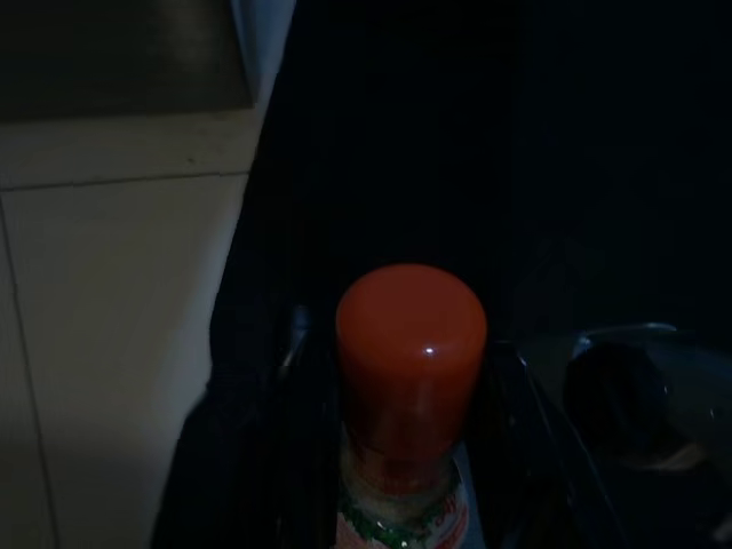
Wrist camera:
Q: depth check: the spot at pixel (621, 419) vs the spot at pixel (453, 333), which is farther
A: spot at pixel (621, 419)
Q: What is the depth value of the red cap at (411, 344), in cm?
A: 6.9
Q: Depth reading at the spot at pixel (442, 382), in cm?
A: 7.0
